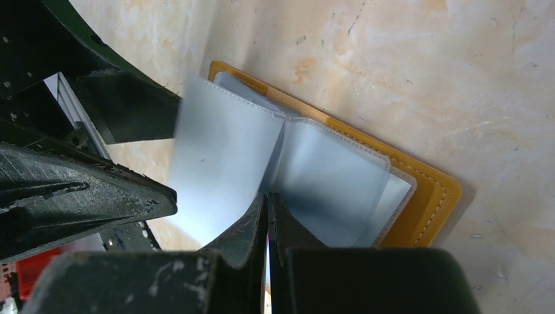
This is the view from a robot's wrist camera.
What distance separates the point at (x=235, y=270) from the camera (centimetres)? ~4.2 centimetres
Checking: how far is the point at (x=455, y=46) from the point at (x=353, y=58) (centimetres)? ~3.7 centimetres
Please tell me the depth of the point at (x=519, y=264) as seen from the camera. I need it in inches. ~3.3 inches
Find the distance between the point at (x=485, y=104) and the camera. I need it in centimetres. ~8.8 centimetres
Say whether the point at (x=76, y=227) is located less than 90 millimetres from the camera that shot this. No
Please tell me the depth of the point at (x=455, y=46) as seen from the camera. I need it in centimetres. ~9.2 centimetres
